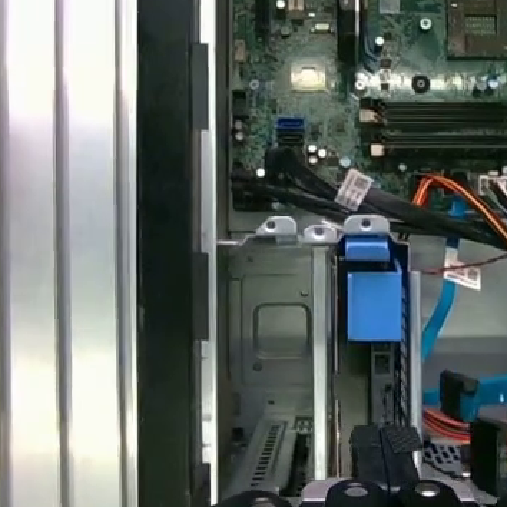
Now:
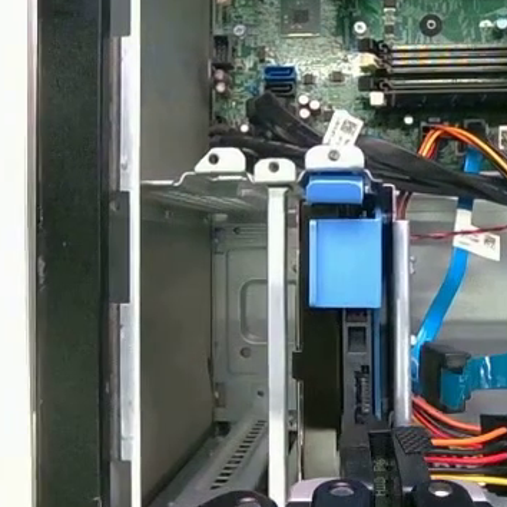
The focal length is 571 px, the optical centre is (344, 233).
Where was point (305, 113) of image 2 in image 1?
[313, 160]
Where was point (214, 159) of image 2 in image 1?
[271, 225]
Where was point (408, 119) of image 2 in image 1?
[402, 167]
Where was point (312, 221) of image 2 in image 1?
[350, 274]
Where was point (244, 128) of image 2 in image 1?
[260, 172]
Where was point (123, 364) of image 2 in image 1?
[204, 388]
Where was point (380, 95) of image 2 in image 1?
[379, 147]
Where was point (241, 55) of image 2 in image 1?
[255, 105]
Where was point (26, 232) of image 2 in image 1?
[55, 260]
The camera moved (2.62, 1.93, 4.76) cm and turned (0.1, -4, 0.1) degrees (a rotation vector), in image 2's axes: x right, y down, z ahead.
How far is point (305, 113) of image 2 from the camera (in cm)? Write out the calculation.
Same point in image 1: (313, 160)
Lens distortion: small
With the camera's turn undone = (313, 160) rotated by (-0.1, 4, -0.1) degrees = (353, 161)
Shift in x = 353 − 305 = 48 px
Pixels from centre = 353 − 344 = 9 px
Depth = (focal length × move right − pixels from centre × move ahead) / shift = (571 × 2.62 − 9 × 4.76) / 48 = (1496.02 − 42.84) / 48 = 1453.18 / 48 = 30.3 cm
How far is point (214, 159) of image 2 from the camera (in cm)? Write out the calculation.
Same point in image 1: (271, 225)
Lens distortion: small
With the camera's turn undone = (271, 225) rotated by (-0.1, 4, -0.1) degrees = (311, 226)
Shift in x = 311 − 214 = 97 px
Pixels from centre = 311 − 344 = -33 px
Depth = (focal length × move right − pixels from centre × move ahead) / shift = (571 × 2.62 − (-33) × 4.76) / 97 = (1496.02 − (-157.08)) / 97 = 1653.1 / 97 = 17.0 cm
